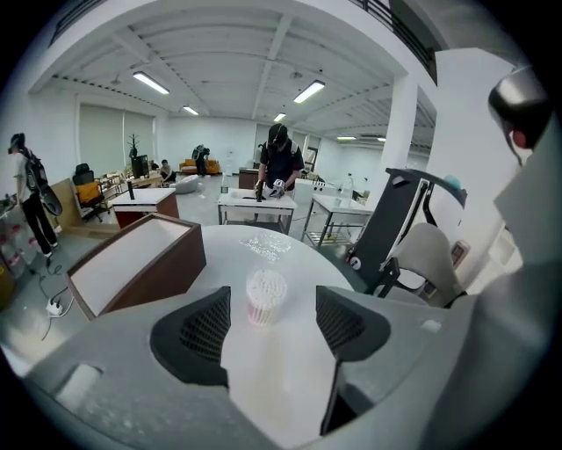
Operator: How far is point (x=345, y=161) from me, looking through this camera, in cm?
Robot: 536.6 cm
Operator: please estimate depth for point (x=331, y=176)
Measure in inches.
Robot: 221.6 in
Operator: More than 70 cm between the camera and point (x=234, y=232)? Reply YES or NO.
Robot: NO
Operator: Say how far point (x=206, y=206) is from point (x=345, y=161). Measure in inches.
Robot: 231.6 in
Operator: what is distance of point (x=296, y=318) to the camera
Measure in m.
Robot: 0.187 m
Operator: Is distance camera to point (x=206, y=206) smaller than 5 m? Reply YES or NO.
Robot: YES
